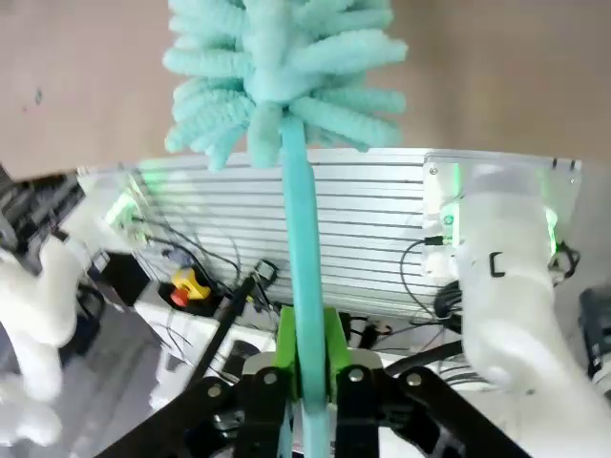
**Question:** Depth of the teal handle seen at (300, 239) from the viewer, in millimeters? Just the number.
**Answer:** 105

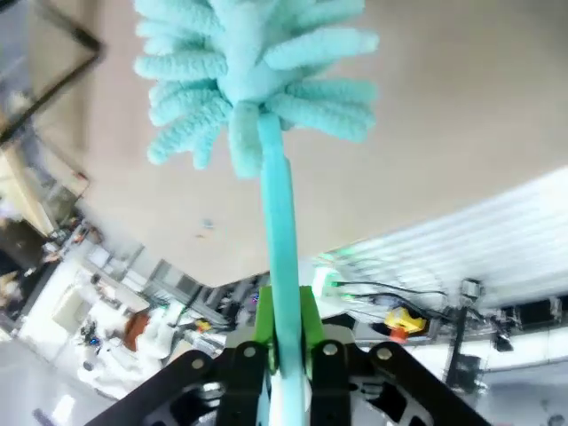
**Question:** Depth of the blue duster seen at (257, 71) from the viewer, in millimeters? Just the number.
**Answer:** 104

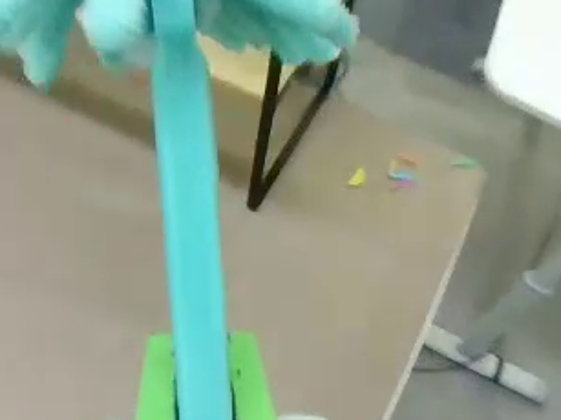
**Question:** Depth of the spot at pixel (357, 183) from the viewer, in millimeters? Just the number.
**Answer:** 704

